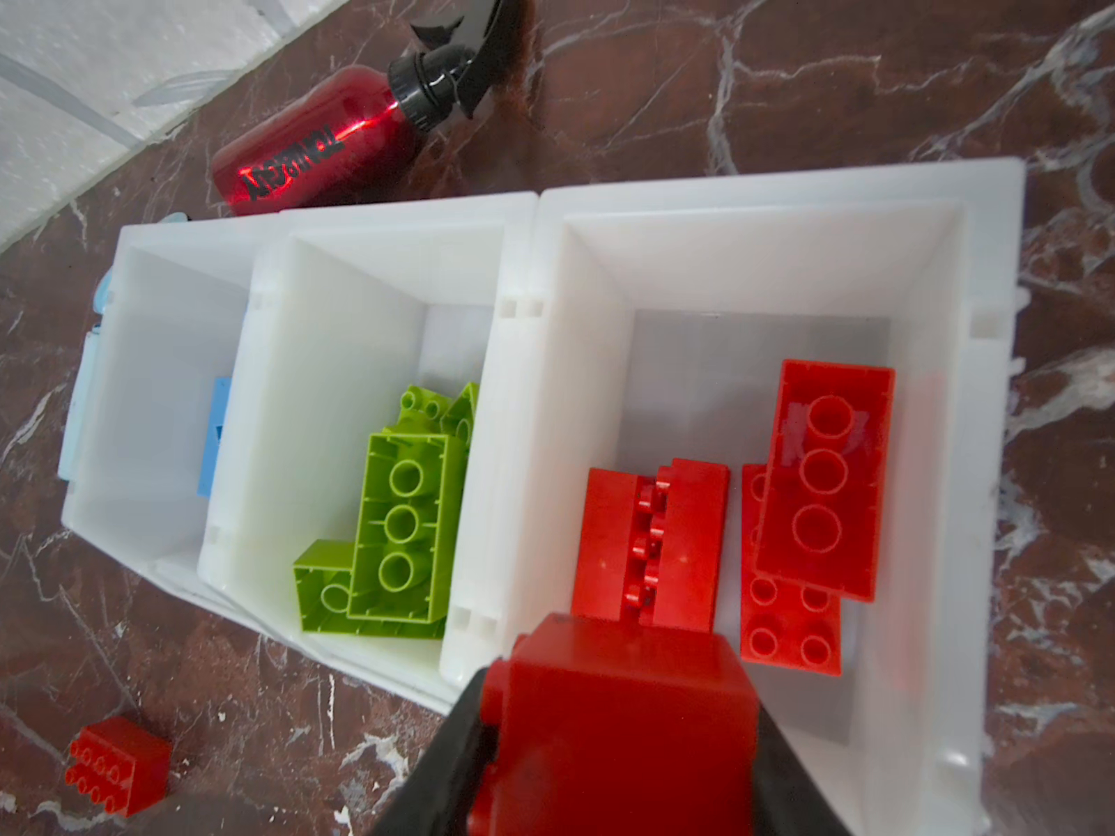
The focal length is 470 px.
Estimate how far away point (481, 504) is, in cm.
14.1
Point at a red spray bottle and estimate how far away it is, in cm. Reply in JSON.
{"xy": [352, 132], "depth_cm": 24.3}
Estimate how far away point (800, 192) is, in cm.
11.7
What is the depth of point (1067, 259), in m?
0.159
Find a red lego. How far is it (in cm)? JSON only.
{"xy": [120, 770], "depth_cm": 28.0}
